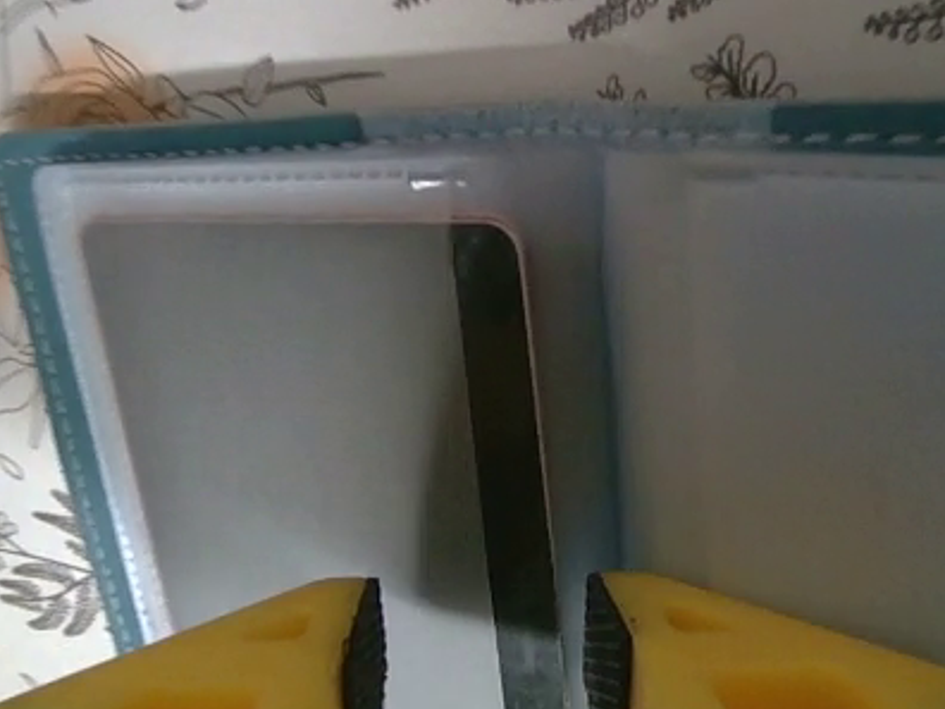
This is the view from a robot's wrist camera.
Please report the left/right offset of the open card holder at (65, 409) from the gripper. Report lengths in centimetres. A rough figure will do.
Just about 5 centimetres to the left.
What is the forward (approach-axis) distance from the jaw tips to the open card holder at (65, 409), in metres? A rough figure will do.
Approximately 0.03 metres.
